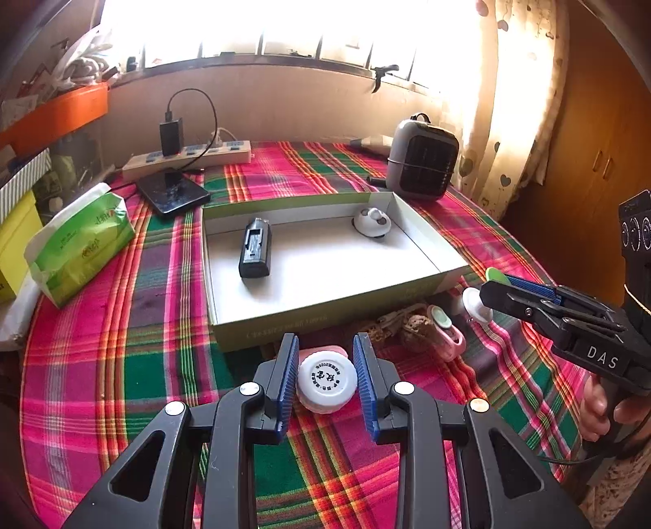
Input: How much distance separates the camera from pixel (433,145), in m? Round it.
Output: 0.33
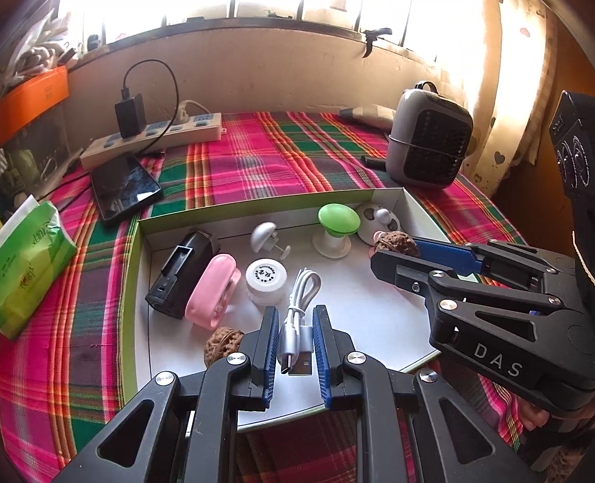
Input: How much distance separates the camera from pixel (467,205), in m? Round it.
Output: 0.30
